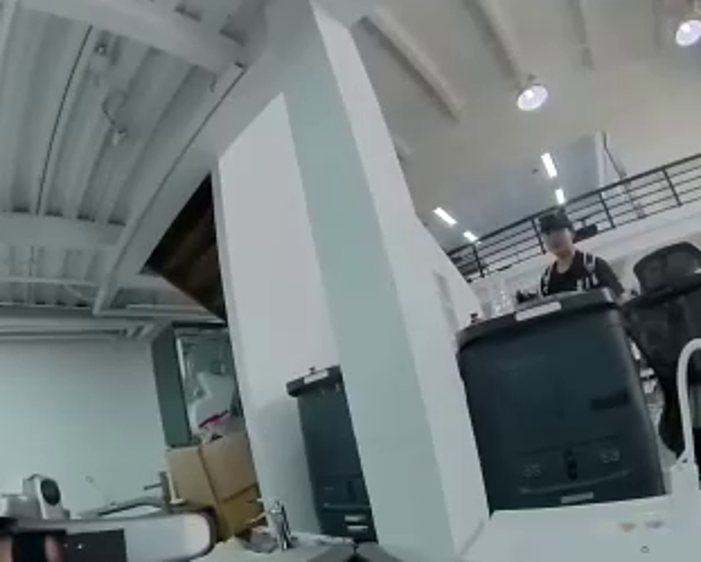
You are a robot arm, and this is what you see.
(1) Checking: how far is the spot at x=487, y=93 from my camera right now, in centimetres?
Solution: Roughly 487.9 cm from the viewpoint.
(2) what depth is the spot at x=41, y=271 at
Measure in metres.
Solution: 2.683 m from the camera.
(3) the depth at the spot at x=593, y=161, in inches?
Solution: Estimated at 199.6 in.
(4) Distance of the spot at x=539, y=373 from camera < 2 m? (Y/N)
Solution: Y
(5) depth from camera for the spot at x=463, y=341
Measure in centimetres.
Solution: It's 103.8 cm away.
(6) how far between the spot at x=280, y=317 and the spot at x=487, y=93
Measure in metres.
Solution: Approximately 4.956 m.
